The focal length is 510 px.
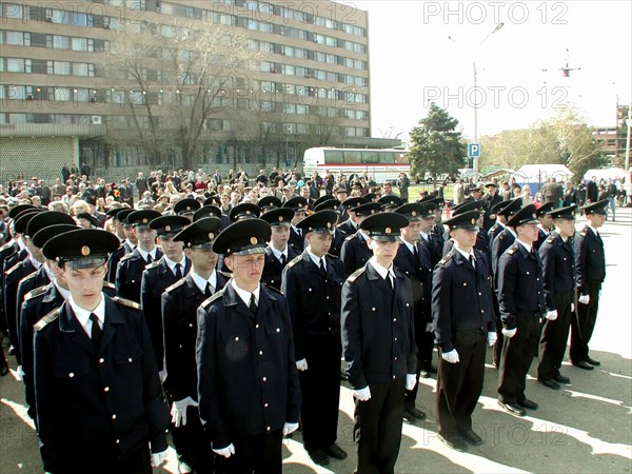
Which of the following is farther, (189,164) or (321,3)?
(321,3)

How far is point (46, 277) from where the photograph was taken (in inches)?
198

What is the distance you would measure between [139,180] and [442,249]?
23222 mm

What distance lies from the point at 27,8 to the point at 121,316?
6238cm

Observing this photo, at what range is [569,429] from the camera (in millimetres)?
5328

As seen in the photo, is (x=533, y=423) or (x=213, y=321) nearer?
(x=213, y=321)

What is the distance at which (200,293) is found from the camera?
4191 millimetres

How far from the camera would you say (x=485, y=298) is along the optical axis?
520 cm

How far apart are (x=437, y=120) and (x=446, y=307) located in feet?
173

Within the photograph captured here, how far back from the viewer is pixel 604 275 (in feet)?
23.7

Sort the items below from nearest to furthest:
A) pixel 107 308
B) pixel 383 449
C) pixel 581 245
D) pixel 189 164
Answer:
1. pixel 107 308
2. pixel 383 449
3. pixel 581 245
4. pixel 189 164

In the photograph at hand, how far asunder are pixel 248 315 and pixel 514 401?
3.89 meters

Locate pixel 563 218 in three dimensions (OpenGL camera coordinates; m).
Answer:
(3.29, 0.25, -6.74)

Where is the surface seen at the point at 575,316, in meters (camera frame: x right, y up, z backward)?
(3.73, -1.14, -7.26)

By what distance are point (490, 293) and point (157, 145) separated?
50.0m

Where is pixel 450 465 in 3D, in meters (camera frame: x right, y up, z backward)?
(1.24, -2.11, -4.67)

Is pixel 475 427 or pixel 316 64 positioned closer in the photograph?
pixel 475 427

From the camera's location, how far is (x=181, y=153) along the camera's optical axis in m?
54.5

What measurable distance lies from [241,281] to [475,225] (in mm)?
2857

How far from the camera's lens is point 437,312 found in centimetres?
509

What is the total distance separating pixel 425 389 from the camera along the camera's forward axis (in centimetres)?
646

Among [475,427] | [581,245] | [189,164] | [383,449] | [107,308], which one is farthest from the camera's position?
[189,164]

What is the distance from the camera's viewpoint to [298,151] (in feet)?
228
